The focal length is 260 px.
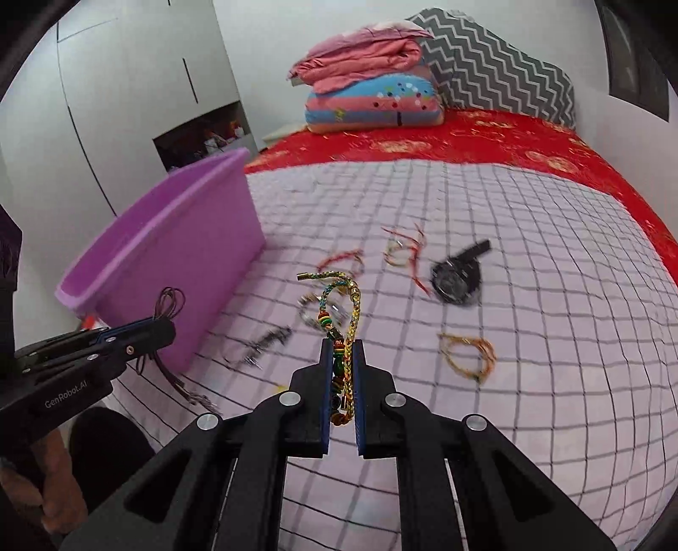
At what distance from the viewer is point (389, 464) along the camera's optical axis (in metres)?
0.199

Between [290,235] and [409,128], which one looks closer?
[290,235]

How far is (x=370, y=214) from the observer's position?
19.38 inches

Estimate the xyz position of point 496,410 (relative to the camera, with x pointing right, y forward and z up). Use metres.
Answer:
(0.158, 0.208, -0.122)

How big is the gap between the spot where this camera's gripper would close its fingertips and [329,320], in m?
0.022

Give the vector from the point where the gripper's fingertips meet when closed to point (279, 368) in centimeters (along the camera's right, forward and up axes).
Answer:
(-7.4, 16.6, -5.9)

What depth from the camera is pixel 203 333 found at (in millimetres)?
343

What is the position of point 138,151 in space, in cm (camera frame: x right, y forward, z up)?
(-137.2, 117.9, 93.8)

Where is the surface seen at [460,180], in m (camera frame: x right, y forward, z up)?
(0.292, 0.549, 0.264)

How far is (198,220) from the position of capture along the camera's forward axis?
0.298 meters

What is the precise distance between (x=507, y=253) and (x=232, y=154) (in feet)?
1.591

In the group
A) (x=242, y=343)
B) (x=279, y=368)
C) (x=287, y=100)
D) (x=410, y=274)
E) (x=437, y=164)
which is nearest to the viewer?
(x=279, y=368)

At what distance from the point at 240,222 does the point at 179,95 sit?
6.439ft

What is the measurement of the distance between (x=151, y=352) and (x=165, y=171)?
1960mm

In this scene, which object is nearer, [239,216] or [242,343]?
[242,343]

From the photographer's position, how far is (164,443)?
0.248 metres

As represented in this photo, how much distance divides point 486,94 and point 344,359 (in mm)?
1838

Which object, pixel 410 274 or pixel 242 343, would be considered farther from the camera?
pixel 410 274

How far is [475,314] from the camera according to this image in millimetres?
292

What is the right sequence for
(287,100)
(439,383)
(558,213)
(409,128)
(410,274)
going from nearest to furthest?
(439,383), (410,274), (558,213), (409,128), (287,100)

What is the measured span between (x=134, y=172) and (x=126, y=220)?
56.92 inches

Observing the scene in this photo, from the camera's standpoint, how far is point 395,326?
1.008 ft

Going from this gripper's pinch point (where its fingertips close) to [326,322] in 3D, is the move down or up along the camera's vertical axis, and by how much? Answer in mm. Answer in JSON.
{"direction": "up", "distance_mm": 19}

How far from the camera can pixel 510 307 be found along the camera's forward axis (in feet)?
0.932

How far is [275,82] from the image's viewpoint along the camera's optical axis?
1.679 metres

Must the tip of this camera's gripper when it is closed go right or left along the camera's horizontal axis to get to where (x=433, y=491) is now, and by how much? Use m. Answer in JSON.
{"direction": "right", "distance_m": 0.019}

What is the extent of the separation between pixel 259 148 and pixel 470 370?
2.674m
